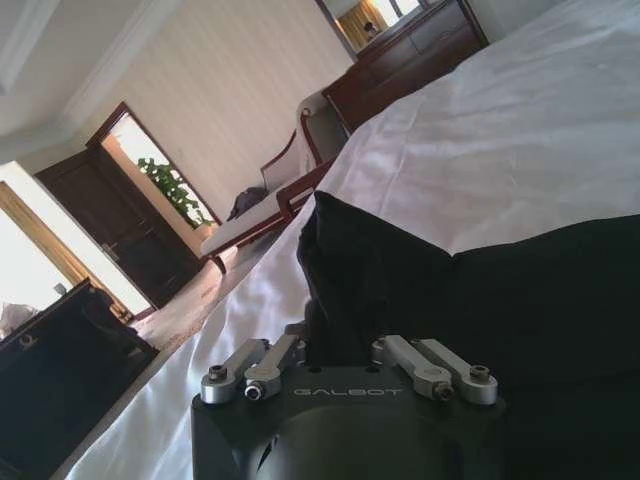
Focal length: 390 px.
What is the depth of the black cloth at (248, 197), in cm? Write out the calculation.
Actual size ≈ 41.9 cm
Opposite edges: (231, 210), (263, 188)
Apparent size = sqrt((263 - 231)^2 + (210 - 188)^2) = 39 px
Depth = focal length * actual size / apparent size = 390 * 41.9 / 39 = 419.0 cm
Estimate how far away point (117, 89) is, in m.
4.20
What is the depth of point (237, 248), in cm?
473.1
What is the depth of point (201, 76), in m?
3.83
